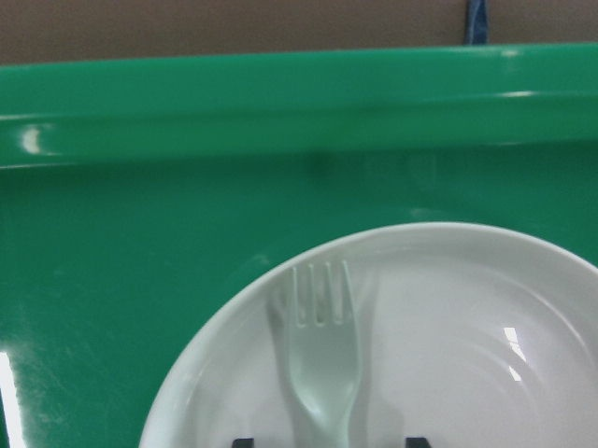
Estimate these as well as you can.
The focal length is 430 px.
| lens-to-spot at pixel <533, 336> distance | 15.4cm. |
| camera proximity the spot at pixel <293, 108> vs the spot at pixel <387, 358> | The spot at pixel <293, 108>. |
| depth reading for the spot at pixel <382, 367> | 15.2cm. |
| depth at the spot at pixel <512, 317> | 15.2cm. |
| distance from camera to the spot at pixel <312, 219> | 15.0cm. |
